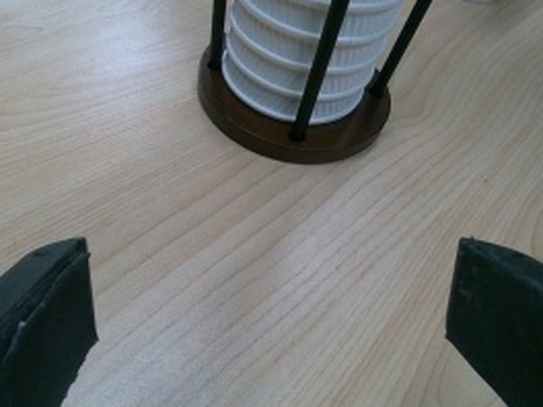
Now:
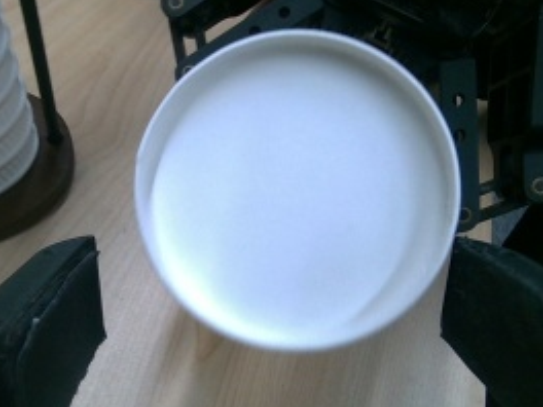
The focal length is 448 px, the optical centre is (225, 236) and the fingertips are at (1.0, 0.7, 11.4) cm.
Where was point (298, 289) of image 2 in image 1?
out of view
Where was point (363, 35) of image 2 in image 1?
out of view
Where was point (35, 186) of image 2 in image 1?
[355, 126]
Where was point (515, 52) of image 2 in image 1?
out of view
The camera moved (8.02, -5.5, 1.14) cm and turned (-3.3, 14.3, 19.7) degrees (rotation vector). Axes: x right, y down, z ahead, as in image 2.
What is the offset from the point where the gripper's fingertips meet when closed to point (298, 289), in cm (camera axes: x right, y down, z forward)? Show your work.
Match in image 1: out of view, so can't triangulate
Depth ~ 11.1 cm
Right of the camera = (x - centre x) * depth / focal length = (298 - 225) * 11.1 / 448 = 1.8 cm
Down from the camera = (y - centre y) * depth / focal length = (289 - 236) * 11.1 / 448 = 1.3 cm
From the fingertips = (right, down, depth) - fingertips = (1.8, 1.3, 11.1) - (1.0, 0.7, 11.4) = (0.8, 0.6, -0.3) cm
Between the fingers? yes
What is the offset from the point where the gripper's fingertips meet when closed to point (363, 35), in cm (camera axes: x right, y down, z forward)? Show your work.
Match in image 1: out of view, so can't triangulate
Depth ~ 13.3 cm
Right of the camera = (x - centre x) * depth / focal length = (363 - 225) * 13.3 / 448 = 4.1 cm
Down from the camera = (y - centre y) * depth / focal length = (35 - 236) * 13.3 / 448 = -6.0 cm
From the fingertips = (right, down, depth) - fingertips = (4.1, -6.0, 13.3) - (1.0, 0.7, 11.4) = (3.1, -6.7, 1.9) cm
Between the fingers? no
